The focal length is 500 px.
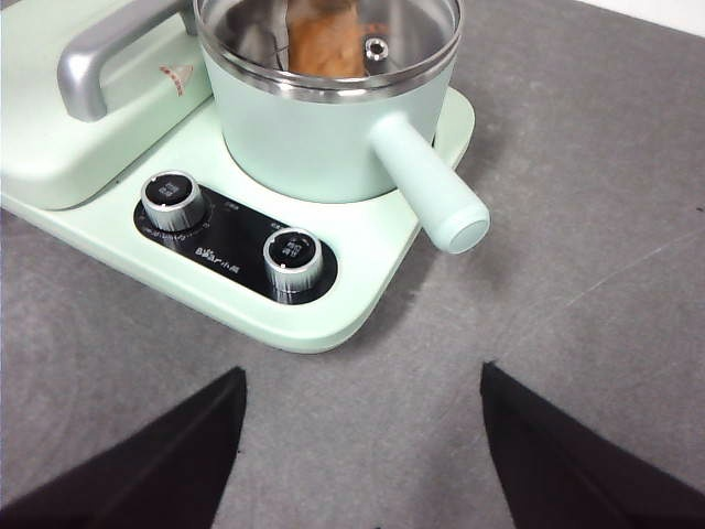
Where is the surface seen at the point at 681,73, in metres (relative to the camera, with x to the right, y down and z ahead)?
(0.343, -0.204, 0.534)

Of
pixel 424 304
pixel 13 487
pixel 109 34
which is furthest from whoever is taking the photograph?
pixel 424 304

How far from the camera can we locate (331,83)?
255mm

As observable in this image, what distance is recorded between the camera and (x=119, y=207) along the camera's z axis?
31.2cm

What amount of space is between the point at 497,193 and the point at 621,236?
0.336 feet

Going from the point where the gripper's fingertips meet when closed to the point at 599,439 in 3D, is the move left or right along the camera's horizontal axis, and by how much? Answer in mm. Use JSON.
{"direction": "right", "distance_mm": 40}

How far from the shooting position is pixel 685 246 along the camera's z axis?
0.396m

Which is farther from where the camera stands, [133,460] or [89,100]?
[89,100]

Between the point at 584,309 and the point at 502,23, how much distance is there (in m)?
0.373

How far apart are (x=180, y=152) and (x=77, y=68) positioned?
0.251ft

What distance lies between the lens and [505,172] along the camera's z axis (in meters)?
0.433

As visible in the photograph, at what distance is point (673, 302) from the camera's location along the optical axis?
365 millimetres

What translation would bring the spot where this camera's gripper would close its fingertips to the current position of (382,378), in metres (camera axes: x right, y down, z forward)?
(0.013, 0.045, 0.195)

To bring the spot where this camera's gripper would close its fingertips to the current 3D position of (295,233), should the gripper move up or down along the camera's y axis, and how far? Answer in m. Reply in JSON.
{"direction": "up", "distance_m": 0.047}

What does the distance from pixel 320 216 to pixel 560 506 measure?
255 mm

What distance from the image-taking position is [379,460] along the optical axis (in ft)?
0.949

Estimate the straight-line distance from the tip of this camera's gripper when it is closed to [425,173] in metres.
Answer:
0.158

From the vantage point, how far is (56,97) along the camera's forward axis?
31.5 cm

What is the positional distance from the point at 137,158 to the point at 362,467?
0.803ft

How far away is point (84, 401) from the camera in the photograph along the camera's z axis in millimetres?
298

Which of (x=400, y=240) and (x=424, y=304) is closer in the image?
(x=400, y=240)

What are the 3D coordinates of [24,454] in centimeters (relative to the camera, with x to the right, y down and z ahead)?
(-18.9, 10.8, 27.9)

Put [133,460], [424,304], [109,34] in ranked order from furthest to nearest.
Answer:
[424,304]
[109,34]
[133,460]

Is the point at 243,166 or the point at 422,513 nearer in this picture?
the point at 422,513

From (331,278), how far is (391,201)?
74 mm

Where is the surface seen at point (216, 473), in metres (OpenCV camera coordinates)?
(-0.030, 0.044, 0.104)

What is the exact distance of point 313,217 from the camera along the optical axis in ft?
1.048
